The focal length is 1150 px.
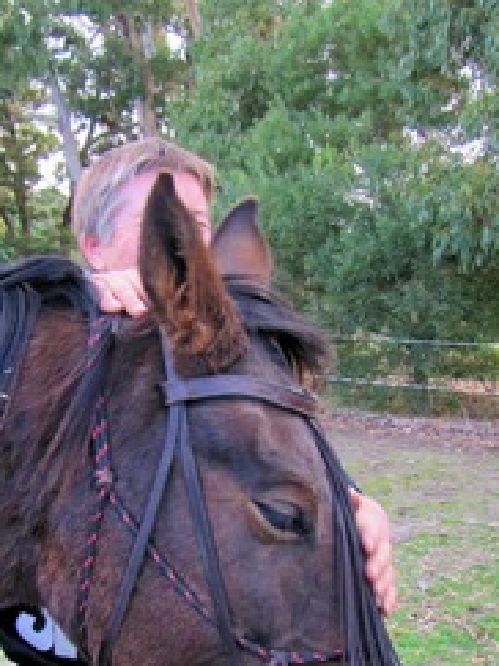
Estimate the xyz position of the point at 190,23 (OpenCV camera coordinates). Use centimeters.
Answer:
(-149, -753, 2919)

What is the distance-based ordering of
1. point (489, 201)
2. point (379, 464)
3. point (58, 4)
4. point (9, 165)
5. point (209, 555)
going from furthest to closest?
point (9, 165)
point (58, 4)
point (489, 201)
point (379, 464)
point (209, 555)

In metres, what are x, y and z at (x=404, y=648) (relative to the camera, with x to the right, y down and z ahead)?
(0.87, 1.76, 6.34)

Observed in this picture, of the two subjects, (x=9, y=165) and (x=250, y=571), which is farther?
(x=9, y=165)

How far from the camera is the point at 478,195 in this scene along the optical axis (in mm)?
16244

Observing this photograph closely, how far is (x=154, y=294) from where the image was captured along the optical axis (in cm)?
166

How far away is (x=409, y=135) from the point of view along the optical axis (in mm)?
18047

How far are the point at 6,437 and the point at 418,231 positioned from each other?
51.0 ft

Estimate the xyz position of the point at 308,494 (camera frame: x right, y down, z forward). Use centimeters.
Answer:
(9, 24, 167)

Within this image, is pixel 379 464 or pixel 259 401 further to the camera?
pixel 379 464

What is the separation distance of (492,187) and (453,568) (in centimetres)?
899

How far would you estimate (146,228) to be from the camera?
63.8 inches

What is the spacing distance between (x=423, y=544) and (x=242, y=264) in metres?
7.13

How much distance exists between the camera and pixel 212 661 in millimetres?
1647

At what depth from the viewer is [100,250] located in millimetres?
2246

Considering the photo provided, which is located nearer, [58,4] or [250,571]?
[250,571]

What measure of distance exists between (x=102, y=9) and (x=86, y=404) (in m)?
25.9

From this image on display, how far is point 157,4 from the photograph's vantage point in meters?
28.0

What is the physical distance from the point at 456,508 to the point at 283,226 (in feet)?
28.3

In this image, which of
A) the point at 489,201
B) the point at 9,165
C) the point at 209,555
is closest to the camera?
the point at 209,555

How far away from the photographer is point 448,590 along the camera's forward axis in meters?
7.60

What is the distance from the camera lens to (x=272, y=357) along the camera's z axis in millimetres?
1804

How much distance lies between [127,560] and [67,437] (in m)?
0.22
